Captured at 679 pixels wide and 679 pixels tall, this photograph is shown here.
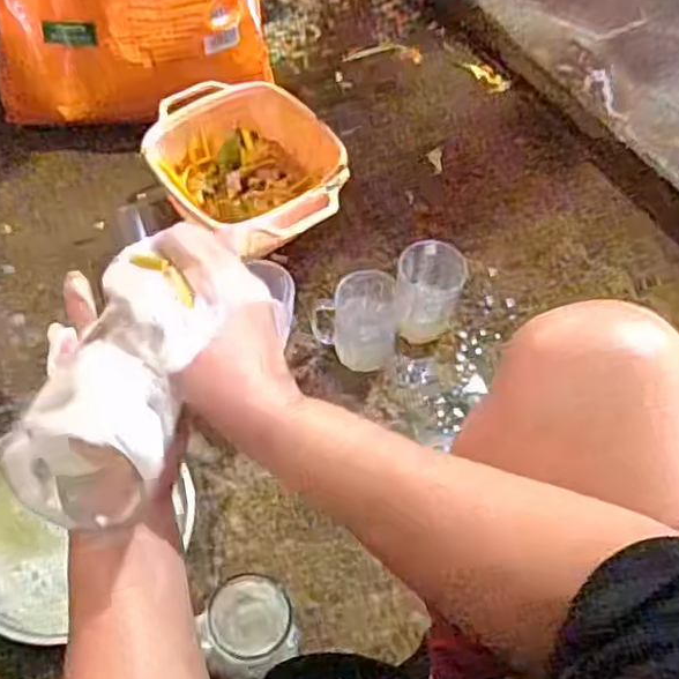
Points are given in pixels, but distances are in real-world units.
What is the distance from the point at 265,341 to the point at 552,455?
6.54 inches

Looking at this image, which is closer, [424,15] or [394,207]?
[394,207]

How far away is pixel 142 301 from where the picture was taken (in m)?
0.382

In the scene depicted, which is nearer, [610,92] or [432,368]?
[432,368]

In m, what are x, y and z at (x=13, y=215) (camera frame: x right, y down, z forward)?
(-0.472, -0.179, 1.037)

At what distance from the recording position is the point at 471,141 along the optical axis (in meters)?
1.133

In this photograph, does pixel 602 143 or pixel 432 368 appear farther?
pixel 602 143

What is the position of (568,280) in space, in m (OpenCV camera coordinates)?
(0.309, -0.081, 1.031)

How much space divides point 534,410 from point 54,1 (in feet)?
2.991

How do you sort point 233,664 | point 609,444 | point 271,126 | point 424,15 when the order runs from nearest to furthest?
point 609,444 → point 233,664 → point 271,126 → point 424,15

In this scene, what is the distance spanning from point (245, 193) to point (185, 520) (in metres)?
0.462

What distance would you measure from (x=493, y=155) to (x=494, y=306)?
258 millimetres

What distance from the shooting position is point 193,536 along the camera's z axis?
788 mm

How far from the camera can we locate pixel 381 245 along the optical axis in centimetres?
104.5

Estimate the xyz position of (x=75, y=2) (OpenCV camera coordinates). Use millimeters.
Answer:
(-364, -462, 997)

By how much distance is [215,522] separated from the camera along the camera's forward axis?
0.800 metres

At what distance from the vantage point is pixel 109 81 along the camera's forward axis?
3.444 feet

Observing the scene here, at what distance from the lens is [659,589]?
1.034ft

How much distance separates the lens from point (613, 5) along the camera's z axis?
1.397 metres

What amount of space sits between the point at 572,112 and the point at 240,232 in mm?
578

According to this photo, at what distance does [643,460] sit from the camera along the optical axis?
39.2 centimetres

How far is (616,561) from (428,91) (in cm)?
100.1

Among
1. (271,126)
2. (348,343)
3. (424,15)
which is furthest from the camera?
(424,15)
